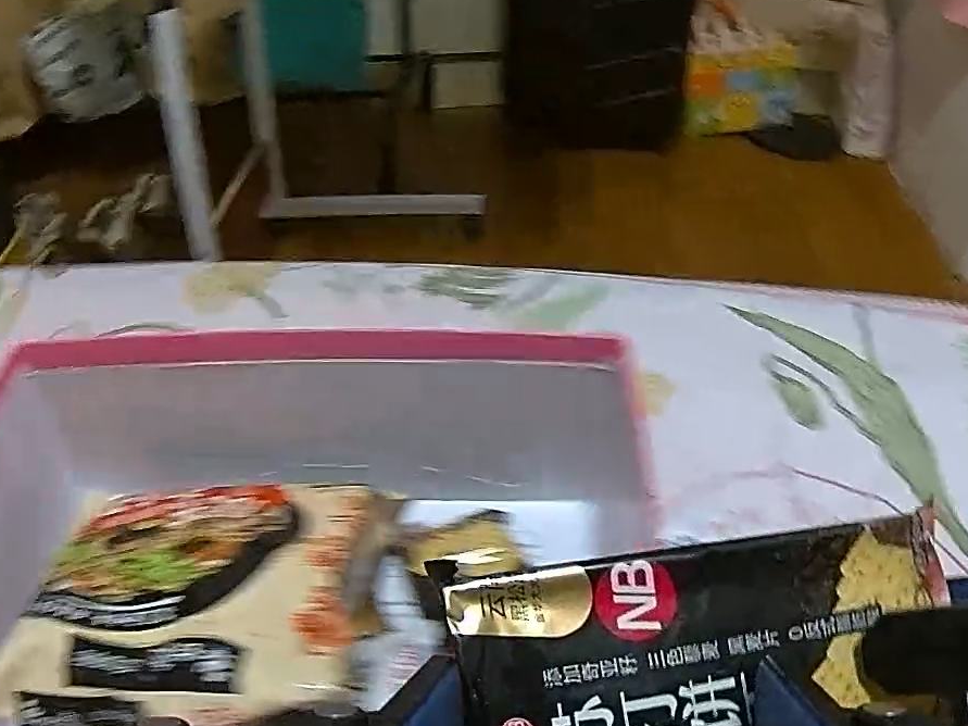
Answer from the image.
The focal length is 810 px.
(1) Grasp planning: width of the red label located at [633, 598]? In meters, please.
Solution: 0.016m.
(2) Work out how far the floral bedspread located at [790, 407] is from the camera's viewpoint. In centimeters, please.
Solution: 46.5cm.
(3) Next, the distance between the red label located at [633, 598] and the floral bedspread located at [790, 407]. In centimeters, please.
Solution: 33.0cm.
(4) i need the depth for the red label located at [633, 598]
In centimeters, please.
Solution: 15.8cm.
